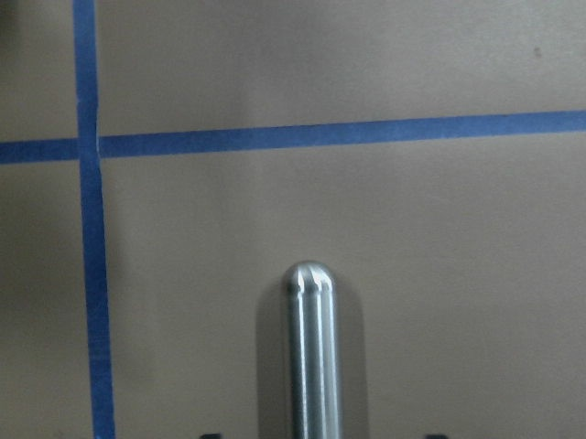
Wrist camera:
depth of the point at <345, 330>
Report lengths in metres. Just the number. 0.189
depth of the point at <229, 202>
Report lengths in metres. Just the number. 0.188
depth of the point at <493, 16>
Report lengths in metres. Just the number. 0.193
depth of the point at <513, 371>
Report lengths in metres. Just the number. 0.190
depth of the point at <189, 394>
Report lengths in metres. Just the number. 0.186
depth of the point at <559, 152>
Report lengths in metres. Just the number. 0.193
